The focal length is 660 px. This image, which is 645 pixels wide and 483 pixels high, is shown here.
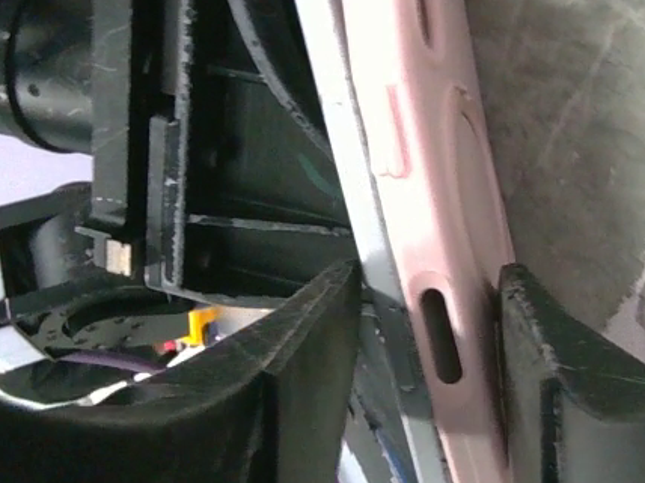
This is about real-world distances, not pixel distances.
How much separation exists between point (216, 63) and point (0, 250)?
0.793ft

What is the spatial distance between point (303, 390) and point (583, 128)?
0.310 ft

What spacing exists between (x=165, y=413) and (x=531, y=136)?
0.13 m

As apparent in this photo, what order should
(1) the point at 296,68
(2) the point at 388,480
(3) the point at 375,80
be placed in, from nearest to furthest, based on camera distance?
1. (3) the point at 375,80
2. (1) the point at 296,68
3. (2) the point at 388,480

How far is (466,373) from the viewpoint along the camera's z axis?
130mm

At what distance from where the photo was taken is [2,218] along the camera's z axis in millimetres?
368

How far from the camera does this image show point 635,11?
124 millimetres

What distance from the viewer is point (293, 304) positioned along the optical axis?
11.8cm

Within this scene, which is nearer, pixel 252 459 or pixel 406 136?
pixel 252 459

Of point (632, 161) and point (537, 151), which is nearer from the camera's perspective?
point (632, 161)

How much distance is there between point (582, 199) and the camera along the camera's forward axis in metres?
0.15

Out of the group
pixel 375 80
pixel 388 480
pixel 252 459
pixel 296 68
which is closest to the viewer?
pixel 252 459

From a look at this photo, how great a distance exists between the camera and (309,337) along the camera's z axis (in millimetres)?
103

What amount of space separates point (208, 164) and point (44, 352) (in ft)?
0.77

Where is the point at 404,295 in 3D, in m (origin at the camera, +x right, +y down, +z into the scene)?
(0.017, 0.011, 0.131)

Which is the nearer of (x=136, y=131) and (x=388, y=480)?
(x=136, y=131)

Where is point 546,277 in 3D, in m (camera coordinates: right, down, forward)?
(0.063, 0.011, 0.179)

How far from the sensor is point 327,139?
166 mm

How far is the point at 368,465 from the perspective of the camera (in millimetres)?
372

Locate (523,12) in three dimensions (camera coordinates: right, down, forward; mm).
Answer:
(51, -59, 158)

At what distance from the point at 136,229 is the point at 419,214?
0.09 meters

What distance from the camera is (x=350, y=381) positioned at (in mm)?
141

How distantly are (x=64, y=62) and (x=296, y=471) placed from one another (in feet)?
0.45
